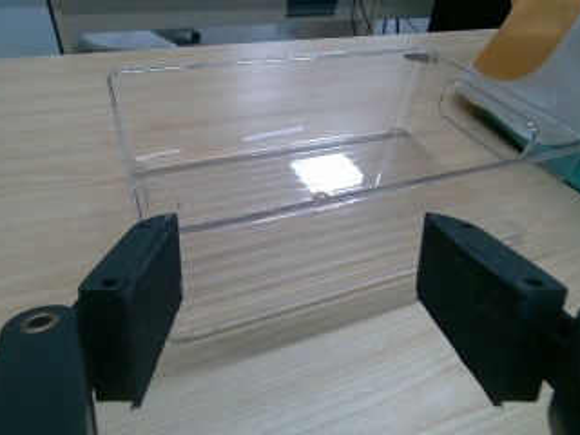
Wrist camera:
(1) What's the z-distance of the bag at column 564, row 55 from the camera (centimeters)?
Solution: 33 centimeters
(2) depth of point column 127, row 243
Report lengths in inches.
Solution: 3 inches
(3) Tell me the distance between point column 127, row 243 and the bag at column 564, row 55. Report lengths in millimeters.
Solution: 386 millimeters
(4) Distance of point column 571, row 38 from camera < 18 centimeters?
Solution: no
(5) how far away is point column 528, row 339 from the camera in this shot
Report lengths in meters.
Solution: 0.07 meters
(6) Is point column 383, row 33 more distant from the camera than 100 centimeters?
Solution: yes
